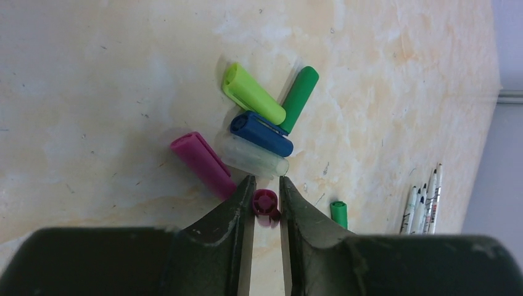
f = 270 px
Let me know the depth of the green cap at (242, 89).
About 12.7 cm.
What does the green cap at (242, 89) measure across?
About 1.4 cm.
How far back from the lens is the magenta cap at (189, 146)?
About 11.6 cm.
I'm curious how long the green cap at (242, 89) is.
About 3.9 cm.
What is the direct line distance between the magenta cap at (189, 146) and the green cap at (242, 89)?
About 3.7 cm.
